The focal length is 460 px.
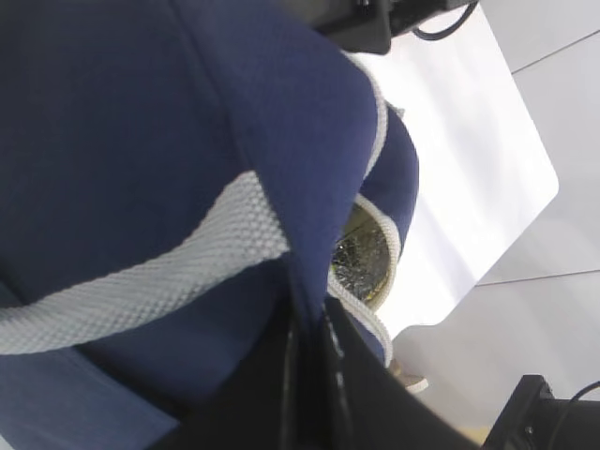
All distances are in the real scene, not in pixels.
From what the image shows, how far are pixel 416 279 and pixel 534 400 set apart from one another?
0.748 ft

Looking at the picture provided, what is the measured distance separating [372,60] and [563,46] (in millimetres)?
368

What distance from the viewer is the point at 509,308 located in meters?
0.981

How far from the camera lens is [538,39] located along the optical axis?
698mm

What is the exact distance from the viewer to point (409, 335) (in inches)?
49.22

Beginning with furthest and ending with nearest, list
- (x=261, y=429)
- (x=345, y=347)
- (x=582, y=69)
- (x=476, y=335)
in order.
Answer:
(x=476, y=335) > (x=582, y=69) > (x=345, y=347) > (x=261, y=429)

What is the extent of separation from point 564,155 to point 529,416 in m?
0.432

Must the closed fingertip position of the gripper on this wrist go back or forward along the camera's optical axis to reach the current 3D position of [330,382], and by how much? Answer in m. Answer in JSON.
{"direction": "back", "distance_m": 0.041}

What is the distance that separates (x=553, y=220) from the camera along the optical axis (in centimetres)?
82.4

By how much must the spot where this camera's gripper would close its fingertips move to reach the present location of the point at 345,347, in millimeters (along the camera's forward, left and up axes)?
(-30, -7, 5)

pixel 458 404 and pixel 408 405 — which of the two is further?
pixel 458 404

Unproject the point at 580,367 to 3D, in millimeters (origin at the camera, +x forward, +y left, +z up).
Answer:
(915, -552, -308)

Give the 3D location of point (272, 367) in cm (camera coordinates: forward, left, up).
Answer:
(8.3, 0.5, -2.8)

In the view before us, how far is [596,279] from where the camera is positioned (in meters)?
0.813

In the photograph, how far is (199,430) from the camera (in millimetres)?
65

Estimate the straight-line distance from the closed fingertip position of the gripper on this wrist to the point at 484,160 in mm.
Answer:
542

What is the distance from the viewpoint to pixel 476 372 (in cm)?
114.2

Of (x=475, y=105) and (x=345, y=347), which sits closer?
(x=345, y=347)

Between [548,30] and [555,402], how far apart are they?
51.2cm

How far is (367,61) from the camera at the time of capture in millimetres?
490

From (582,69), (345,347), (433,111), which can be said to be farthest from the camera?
(582,69)

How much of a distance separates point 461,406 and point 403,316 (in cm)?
98.4

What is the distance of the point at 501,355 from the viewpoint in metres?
1.058

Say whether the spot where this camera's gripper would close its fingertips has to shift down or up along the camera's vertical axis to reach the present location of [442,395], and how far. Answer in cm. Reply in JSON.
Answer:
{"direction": "down", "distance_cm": 47.9}

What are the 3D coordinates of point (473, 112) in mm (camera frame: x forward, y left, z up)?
(609, -227, 130)

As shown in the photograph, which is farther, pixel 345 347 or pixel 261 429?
pixel 345 347

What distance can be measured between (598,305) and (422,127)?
56.3 cm
